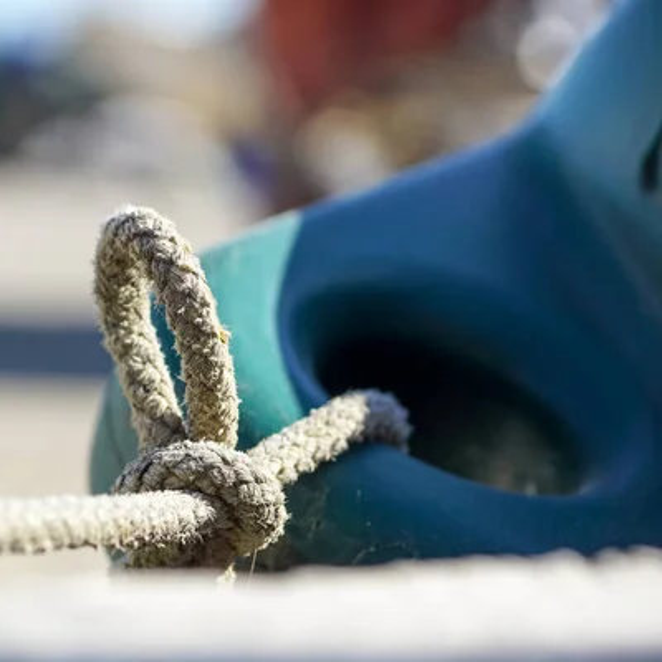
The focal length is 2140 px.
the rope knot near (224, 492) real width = 41 millimetres.
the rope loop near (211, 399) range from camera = 546 millimetres.
